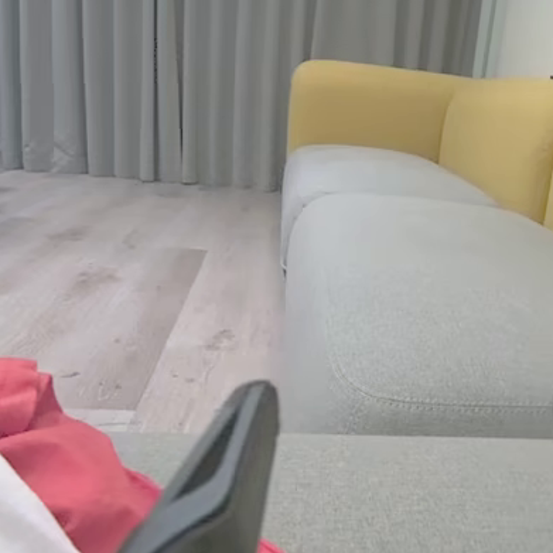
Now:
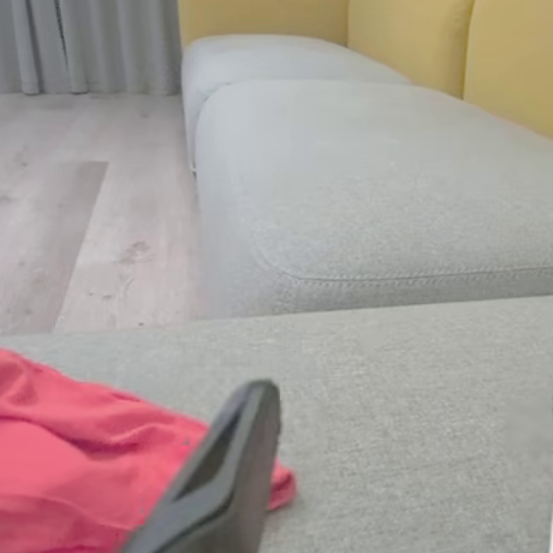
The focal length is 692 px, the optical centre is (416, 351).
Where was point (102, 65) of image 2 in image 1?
[213, 160]
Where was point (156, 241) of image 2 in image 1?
[240, 330]
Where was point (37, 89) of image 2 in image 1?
[152, 177]
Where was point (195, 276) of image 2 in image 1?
[273, 368]
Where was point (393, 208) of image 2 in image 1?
[467, 336]
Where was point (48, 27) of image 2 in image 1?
[170, 123]
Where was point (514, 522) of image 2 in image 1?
out of view
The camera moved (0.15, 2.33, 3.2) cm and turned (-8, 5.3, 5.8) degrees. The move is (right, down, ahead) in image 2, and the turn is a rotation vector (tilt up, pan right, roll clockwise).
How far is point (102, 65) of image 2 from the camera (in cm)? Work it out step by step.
Match in image 1: (213, 160)
Lens distortion: small
With the camera's turn undone = (213, 160) rotated by (8, -5.3, -5.8) degrees = (104, 70)
Parallax in y = 70 - 65 = 5 px, too small to triangulate
Depth by eye ~ 321.8 cm
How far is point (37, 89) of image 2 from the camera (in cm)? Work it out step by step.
Match in image 1: (152, 177)
Lens distortion: too large to triangulate
Depth by eye ~ 317.4 cm
